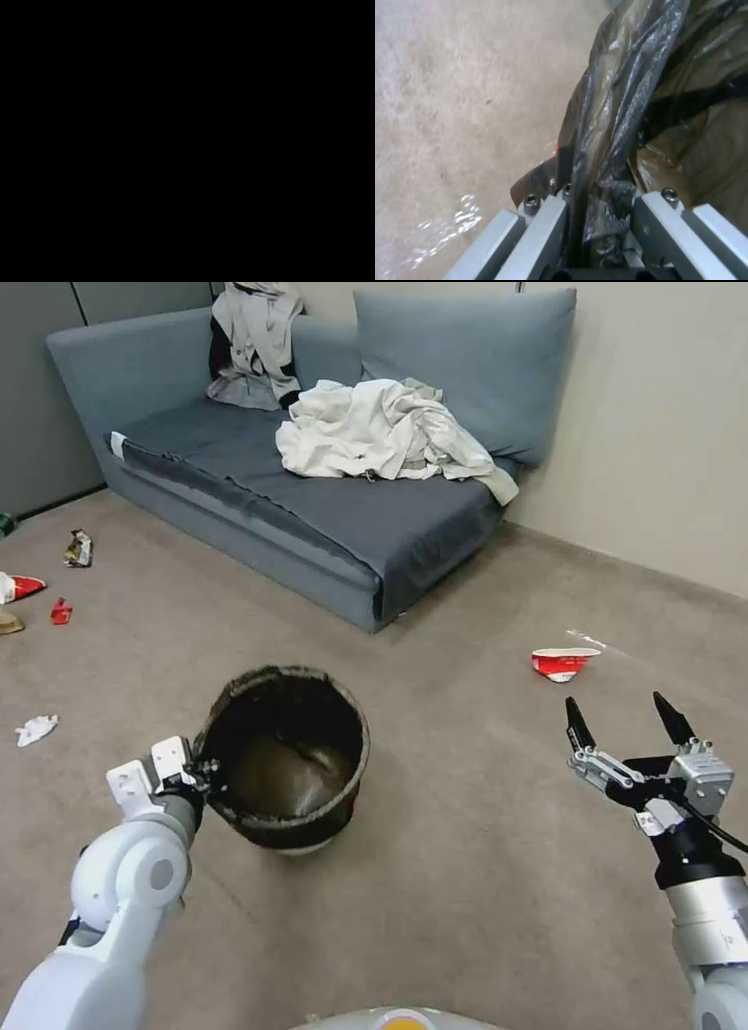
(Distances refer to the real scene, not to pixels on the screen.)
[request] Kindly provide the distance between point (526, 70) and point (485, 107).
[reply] around 5.3 inches
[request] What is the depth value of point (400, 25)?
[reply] around 16.3 inches
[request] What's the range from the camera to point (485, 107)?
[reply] around 16.2 inches
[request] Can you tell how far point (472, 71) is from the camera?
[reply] around 17.0 inches
